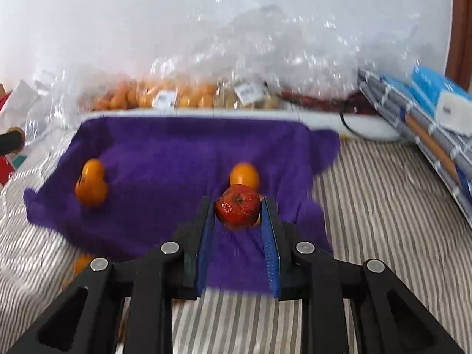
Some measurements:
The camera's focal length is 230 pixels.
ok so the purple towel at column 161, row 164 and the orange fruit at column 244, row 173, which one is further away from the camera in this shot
The purple towel

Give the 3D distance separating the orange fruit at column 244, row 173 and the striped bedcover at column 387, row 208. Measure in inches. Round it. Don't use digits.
Seven inches

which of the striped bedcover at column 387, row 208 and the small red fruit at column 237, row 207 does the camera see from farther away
The striped bedcover

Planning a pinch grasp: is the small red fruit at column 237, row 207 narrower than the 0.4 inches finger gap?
No

